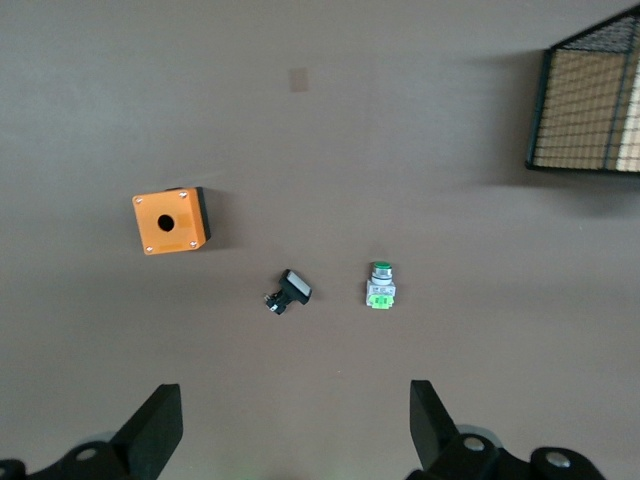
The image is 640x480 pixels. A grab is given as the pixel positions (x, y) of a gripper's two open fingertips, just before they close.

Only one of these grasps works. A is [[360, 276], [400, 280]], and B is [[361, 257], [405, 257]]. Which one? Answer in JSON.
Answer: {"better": "A", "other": "slips"}

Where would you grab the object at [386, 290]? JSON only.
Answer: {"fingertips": [[360, 281], [399, 284]]}

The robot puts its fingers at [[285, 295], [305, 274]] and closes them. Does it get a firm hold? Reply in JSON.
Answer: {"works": true}

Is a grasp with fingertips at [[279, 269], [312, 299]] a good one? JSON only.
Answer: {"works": true}

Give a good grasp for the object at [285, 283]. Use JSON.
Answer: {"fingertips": [[279, 271], [311, 297]]}

